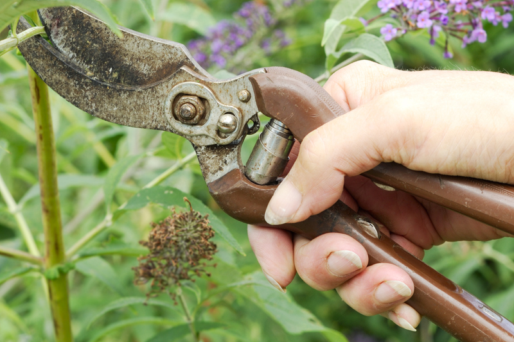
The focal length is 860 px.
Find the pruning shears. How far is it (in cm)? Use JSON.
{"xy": [292, 116], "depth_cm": 29.9}
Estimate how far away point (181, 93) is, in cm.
30.5
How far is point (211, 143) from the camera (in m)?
0.312
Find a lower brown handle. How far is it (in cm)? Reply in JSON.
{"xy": [434, 293], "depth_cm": 29.9}
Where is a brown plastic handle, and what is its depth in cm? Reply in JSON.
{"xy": [428, 187], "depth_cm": 30.0}
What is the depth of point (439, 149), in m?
0.295
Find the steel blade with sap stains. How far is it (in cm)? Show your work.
Location: (129, 76)
Edge pixels: (18, 27), (246, 120)
Apparent size = √((246 - 18)² + (120 - 27)²) = 246 px
True size ≈ 8.5 cm
Distance from the camera = focal length × true size / apparent size = 860 × 8.5 / 246 = 29.7 cm
